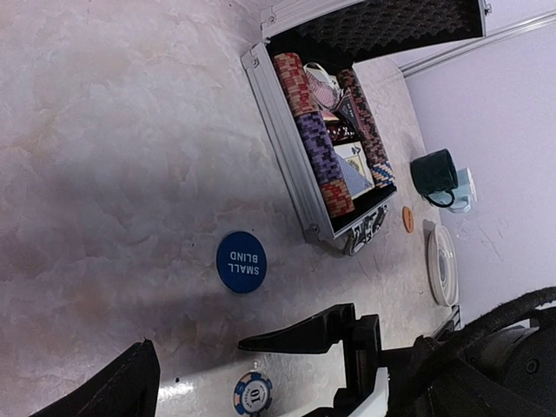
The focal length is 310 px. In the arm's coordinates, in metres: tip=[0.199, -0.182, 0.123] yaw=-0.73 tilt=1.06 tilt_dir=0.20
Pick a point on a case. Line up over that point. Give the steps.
Case: pixel (334, 34)
Spot straight below the gripper: (145, 332)
Gap right in the picture ≈ 0.146 m
Gap up in the picture ≈ 0.316 m
Picture right, in the arm's axes = (cos(yaw), sin(yaw)) = (cos(-0.73), sin(-0.73)) = (0.745, -0.667)
Picture up, in the arm's axes = (-sin(yaw), cos(yaw)) = (0.667, 0.745)
Move = gap right × picture right + gap up × picture up = 0.146 × (0.745, -0.667) + 0.316 × (0.667, 0.745) = (0.320, 0.138) m
Goal = tip + move = (0.199, -0.182) + (0.320, 0.138) = (0.519, -0.044) m
Distance to move = √(0.320² + 0.138²) = 0.348 m
Lined up before moving (within 0.02 m)? 0.348 ≥ 0.02, so no
